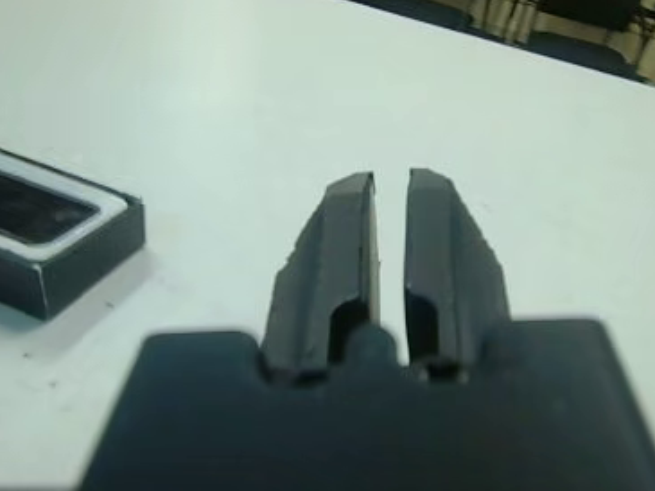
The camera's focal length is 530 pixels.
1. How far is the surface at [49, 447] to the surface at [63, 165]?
15.2 centimeters
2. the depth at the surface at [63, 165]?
26.2 centimeters
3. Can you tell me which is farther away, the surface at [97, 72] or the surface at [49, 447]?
the surface at [97, 72]
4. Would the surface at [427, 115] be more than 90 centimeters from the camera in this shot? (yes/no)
no
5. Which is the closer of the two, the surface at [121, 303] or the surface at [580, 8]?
the surface at [121, 303]
